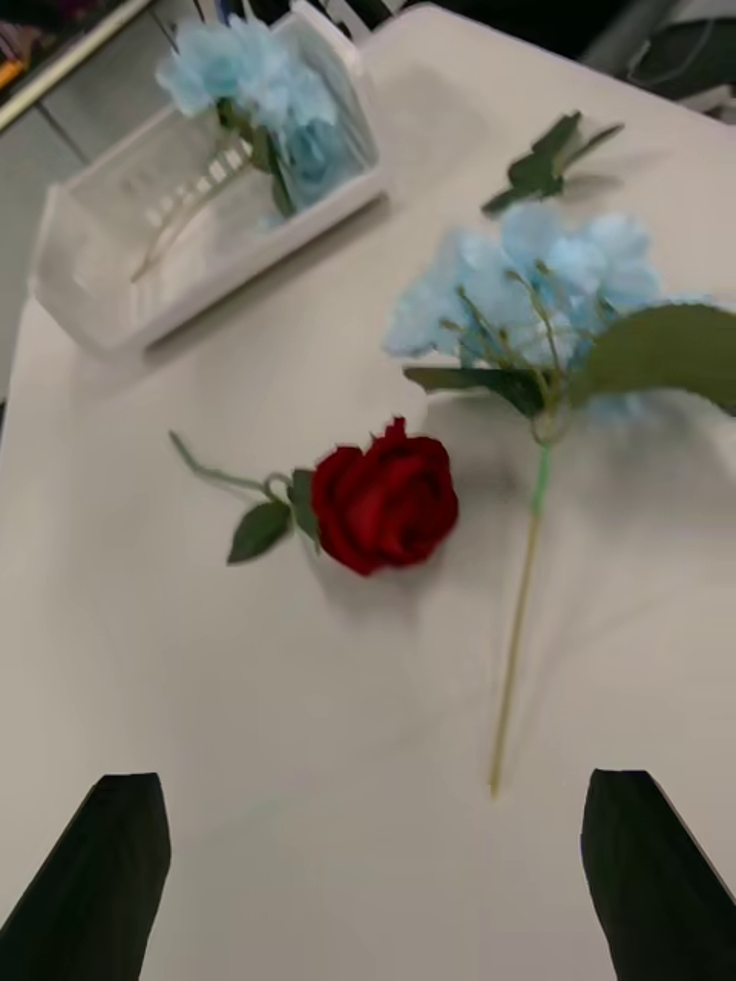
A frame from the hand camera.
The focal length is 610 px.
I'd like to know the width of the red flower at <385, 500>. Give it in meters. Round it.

approximately 0.08 meters

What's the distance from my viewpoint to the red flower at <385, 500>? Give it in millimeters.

approximately 312 millimeters

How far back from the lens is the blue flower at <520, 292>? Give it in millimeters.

approximately 301 millimeters

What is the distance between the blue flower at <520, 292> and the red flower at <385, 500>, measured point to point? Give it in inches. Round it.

approximately 5 inches

